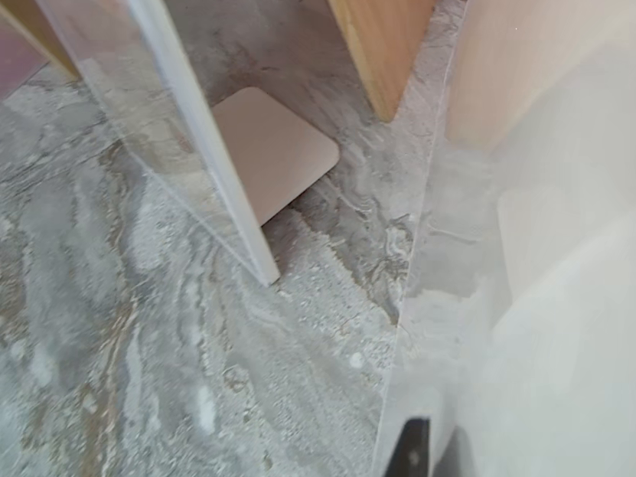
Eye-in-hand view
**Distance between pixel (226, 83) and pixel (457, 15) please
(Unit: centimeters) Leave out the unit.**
26.3

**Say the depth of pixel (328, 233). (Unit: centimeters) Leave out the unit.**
46.6

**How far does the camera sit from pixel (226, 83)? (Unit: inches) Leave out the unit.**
23.3

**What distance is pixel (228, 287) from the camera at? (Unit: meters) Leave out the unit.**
0.480

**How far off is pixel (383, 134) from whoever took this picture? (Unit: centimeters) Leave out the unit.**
49.1

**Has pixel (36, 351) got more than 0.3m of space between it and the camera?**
yes

